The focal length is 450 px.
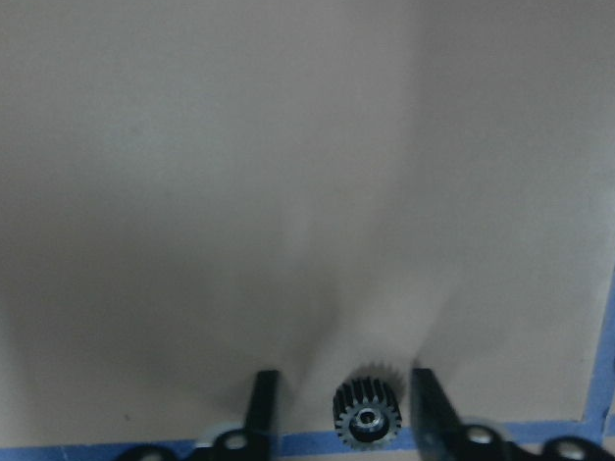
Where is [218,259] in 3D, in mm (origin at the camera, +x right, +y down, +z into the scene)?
(-27, 9, 138)

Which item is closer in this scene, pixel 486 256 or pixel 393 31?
pixel 393 31

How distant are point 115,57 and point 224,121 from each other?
0.032 m

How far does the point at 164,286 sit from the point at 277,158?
0.173ft

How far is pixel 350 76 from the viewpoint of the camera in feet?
0.404

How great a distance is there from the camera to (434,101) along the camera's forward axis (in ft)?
0.414

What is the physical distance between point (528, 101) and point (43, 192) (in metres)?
0.139

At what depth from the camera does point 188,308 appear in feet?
0.466

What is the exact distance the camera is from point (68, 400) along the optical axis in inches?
5.92

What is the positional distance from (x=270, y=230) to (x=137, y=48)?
6.0cm

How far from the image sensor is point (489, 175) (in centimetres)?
13.3

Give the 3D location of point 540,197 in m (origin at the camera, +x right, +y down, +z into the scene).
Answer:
(0.070, -0.010, 0.136)

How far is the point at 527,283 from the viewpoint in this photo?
5.70 inches

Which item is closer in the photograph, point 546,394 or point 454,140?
point 454,140

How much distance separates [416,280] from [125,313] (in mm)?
91

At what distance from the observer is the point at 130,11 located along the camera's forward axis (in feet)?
0.381

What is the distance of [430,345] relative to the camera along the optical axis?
150mm

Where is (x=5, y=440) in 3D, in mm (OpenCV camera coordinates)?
(-103, 72, 154)

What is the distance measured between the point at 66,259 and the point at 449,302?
0.119 m

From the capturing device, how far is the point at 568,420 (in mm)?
162
